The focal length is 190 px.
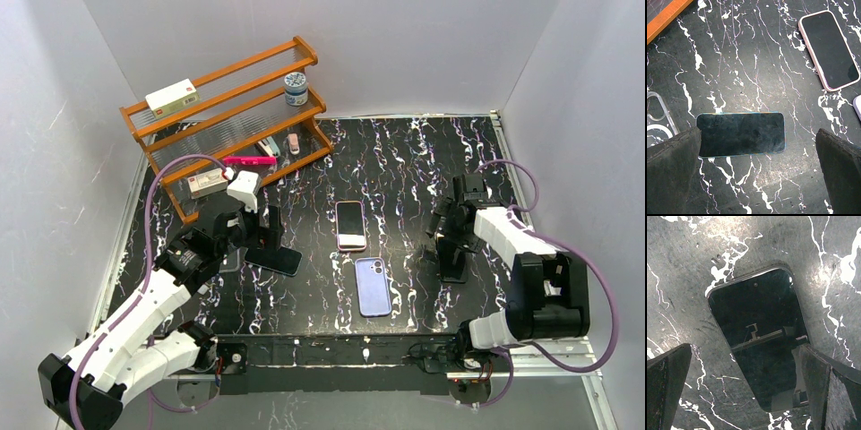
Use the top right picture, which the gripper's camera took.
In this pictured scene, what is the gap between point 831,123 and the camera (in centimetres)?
34.5

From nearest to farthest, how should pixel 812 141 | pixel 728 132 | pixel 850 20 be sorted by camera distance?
pixel 728 132, pixel 812 141, pixel 850 20

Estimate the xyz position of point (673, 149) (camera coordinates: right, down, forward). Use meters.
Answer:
(-0.043, 0.023, 0.104)

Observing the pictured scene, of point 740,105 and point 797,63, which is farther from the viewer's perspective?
point 797,63

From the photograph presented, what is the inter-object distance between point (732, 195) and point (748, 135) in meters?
0.10

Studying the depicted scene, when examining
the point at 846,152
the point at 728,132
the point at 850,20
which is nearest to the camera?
the point at 846,152

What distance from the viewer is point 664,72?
327mm

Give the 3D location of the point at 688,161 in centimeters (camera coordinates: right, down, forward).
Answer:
(-4.2, 3.5, 12.4)

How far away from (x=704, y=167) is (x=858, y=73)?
32.1 centimetres

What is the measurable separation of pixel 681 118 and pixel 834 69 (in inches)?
11.13

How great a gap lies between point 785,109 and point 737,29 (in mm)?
169

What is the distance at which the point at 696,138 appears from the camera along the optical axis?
14.0 centimetres

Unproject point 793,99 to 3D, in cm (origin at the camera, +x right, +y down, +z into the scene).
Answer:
(7.0, -1.3, 34.4)

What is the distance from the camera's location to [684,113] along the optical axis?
32.0 centimetres

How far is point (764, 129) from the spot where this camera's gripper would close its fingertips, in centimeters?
17.6

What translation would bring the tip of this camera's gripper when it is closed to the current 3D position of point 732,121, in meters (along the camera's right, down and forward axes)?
(-0.037, 0.004, 0.169)

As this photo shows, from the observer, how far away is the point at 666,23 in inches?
12.57

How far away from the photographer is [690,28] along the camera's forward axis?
0.34 m

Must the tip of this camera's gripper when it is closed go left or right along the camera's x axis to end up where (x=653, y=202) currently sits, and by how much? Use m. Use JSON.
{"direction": "left", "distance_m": 0.047}

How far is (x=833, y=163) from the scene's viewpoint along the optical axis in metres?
0.11

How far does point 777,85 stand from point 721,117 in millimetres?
114

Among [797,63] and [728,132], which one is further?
[797,63]

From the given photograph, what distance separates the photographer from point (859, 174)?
8.2 centimetres

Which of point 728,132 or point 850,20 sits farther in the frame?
point 850,20

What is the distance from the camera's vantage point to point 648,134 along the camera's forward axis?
0.31 meters

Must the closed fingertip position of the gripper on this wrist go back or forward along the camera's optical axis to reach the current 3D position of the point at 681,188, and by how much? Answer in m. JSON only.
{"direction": "back", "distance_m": 0.036}

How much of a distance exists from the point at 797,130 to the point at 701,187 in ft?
0.61
